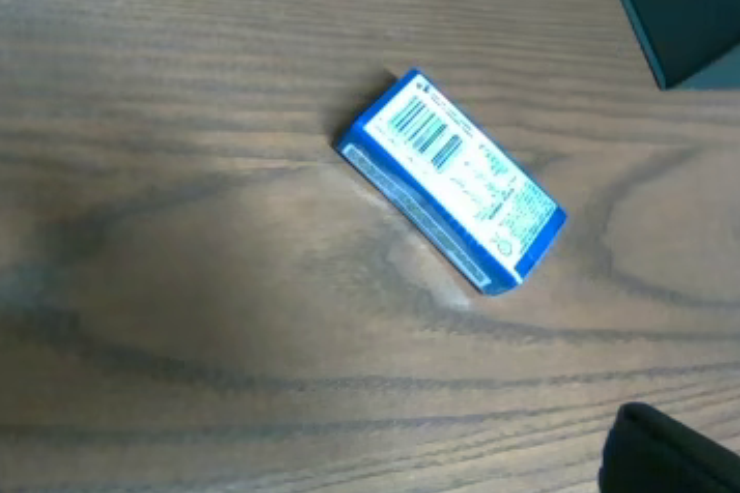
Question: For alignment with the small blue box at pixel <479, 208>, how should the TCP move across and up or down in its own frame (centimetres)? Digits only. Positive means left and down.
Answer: (-6, 3)

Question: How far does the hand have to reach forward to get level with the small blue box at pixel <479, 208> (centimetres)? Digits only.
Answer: 13

